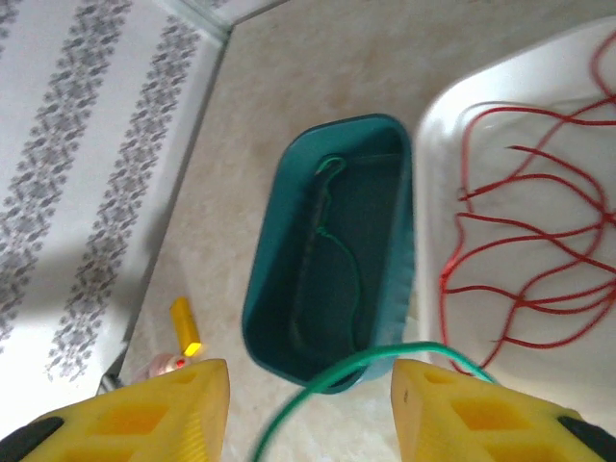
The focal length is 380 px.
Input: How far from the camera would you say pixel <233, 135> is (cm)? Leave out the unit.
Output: 62.9
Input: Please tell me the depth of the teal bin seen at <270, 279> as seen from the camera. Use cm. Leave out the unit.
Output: 40.6
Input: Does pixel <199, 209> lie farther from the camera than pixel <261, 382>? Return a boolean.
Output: true
